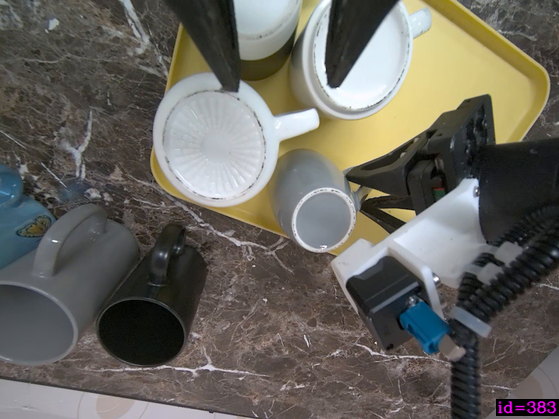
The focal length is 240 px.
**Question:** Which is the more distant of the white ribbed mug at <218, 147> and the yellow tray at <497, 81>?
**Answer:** yellow tray

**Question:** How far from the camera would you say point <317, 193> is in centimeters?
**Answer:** 17.6

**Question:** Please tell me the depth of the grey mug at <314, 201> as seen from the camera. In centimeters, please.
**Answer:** 18.1

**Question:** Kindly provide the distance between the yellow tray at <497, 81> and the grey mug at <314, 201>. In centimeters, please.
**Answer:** 26.0

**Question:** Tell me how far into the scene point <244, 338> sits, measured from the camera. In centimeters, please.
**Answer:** 35.9

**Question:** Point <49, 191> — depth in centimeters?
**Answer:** 26.0

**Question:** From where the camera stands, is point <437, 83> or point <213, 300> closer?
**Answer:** point <437, 83>

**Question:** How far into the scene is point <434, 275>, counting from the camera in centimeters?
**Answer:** 12.4

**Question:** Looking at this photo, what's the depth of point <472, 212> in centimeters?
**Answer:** 13.4

